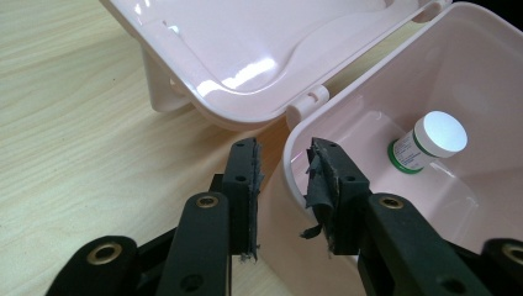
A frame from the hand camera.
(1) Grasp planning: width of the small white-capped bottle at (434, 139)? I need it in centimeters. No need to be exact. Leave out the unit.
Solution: 4
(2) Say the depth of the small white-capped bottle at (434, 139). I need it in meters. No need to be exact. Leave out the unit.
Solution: 0.22
